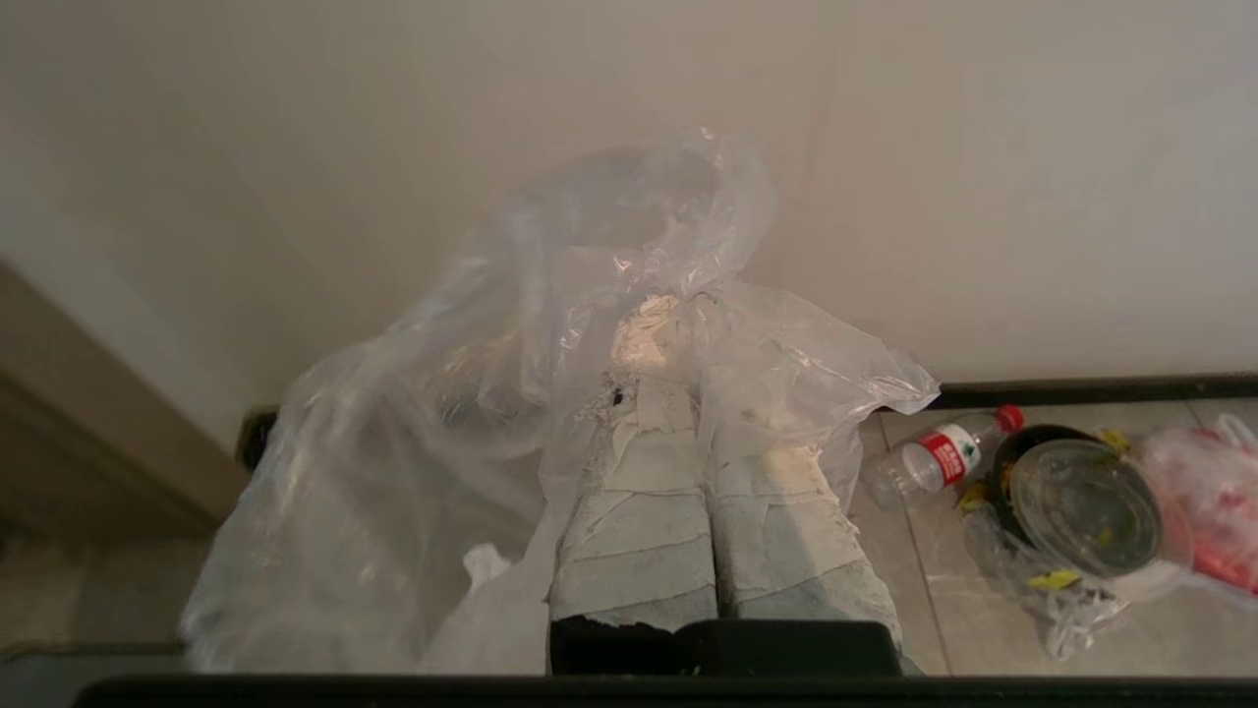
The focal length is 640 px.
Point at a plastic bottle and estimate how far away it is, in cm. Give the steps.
Position in the image: (932, 460)
Edges: (869, 490), (1023, 419)
Apparent size = √((1023 − 869)² + (490 − 419)²) = 170 px
Physical size ≈ 21.1 cm
Distance = focal length × physical size / apparent size = 640 × 21.1 / 170 = 79.4 cm
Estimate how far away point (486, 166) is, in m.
0.524
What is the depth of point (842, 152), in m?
0.525
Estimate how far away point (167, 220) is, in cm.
56.1
